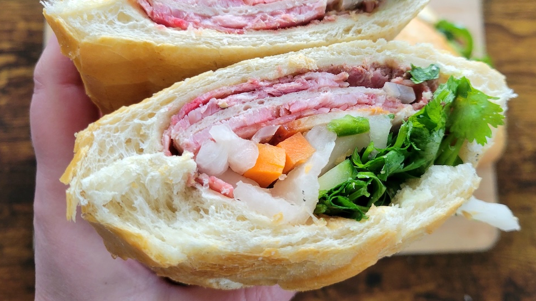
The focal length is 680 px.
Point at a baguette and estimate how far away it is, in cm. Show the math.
Location: (228, 226)
Edge pixels: (68, 206), (481, 153)
Span in the image = sqrt((481 - 68)**2 + (206 - 153)**2) = 416 px
Real span ~ 11.2 cm
Depth = focal length * real span / span in the image = 680 * 11.2 / 416 = 18.3 cm
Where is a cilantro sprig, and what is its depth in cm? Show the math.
Location: (415, 148)
Edge pixels: (315, 212), (490, 96)
Span in the image = sqrt((490 - 315)**2 + (212 - 96)**2) = 210 px
Real span ~ 6.1 cm
Depth = focal length * real span / span in the image = 680 * 6.1 / 210 = 19.8 cm
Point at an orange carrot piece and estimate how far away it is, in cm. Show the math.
Location: (267, 165)
Edge pixels: (256, 182), (279, 147)
Span in the image = sqrt((279 - 256)**2 + (182 - 147)**2) = 42 px
Real span ~ 1.1 cm
Depth = focal length * real span / span in the image = 680 * 1.1 / 42 = 17.8 cm
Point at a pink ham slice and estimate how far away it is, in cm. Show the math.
Location: (285, 107)
Edge pixels: (163, 137), (436, 81)
Span in the image = sqrt((436 - 163)**2 + (137 - 81)**2) = 279 px
Real span ~ 8.1 cm
Depth = focal length * real span / span in the image = 680 * 8.1 / 279 = 19.7 cm
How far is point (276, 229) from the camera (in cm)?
18.1
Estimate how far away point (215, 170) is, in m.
0.189
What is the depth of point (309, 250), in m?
0.177
